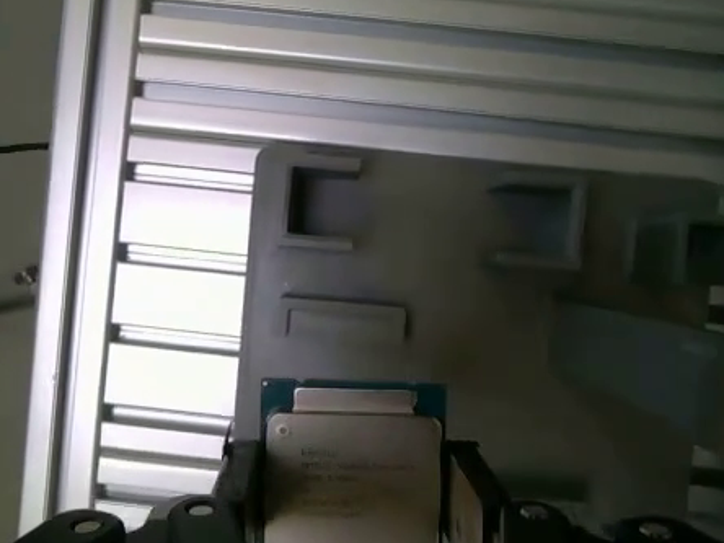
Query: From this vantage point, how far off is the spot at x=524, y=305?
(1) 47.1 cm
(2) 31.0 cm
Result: 2
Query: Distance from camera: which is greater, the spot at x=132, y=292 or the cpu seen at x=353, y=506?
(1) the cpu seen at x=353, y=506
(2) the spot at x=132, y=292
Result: 2
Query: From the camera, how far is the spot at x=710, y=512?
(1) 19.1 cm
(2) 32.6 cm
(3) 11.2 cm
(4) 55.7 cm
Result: 2
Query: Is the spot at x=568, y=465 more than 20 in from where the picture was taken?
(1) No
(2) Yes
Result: 1
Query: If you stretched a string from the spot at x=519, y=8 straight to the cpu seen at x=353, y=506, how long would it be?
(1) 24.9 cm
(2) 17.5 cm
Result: 1
